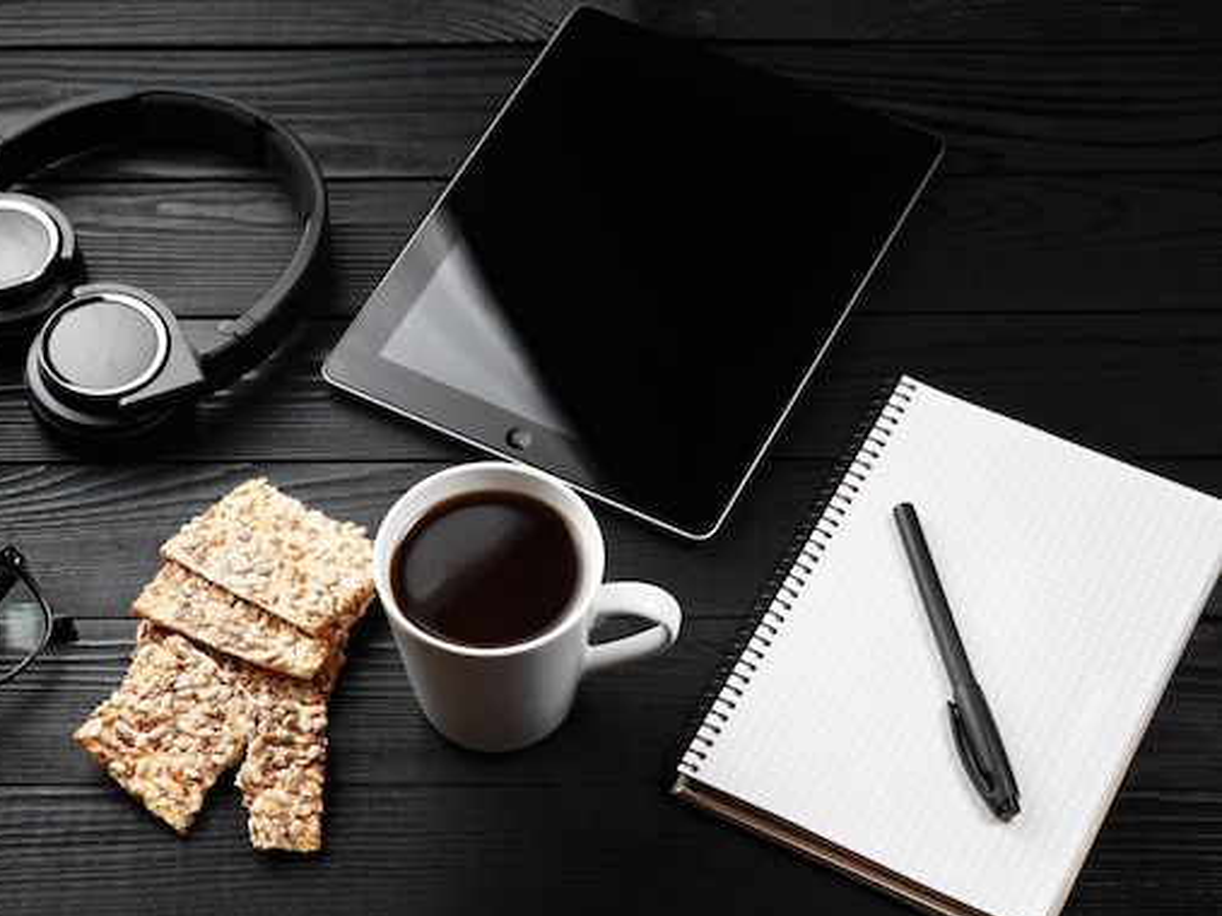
Prompt: Which one is more distant from the lens: the white coffee cup at (538, 661) or the headphones?
Response: The headphones

Prompt: Which one is more distant from the lens: pixel (68, 825) or pixel (413, 112)?
Response: Pixel (413, 112)

Prompt: The black pen is how far from the camera? Round it.
Response: Approximately 1.03 meters

Prompt: What depth would a depth sensor at the camera report for pixel (736, 603)? Round it.
Response: Approximately 1.08 meters

Prompt: Guess how far pixel (668, 673) is from the lens. Round it.
Response: Approximately 1.07 meters

